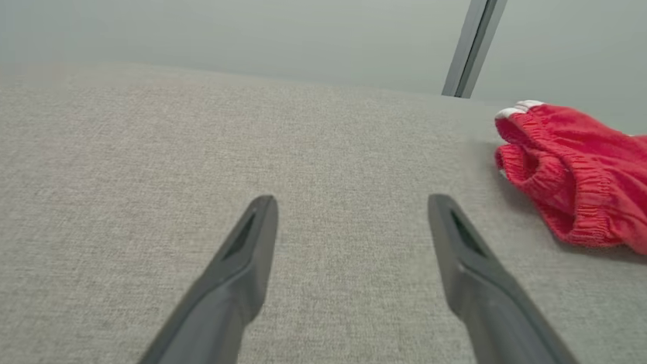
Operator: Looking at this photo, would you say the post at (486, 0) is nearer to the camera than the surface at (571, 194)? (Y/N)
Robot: N
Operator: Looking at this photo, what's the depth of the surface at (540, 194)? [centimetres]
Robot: 23.8 cm
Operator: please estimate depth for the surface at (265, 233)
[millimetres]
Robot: 93 mm
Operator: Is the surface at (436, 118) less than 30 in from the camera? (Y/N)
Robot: Y
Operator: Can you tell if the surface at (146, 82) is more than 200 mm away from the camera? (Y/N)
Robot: Y
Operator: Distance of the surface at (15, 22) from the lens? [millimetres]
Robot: 647 mm
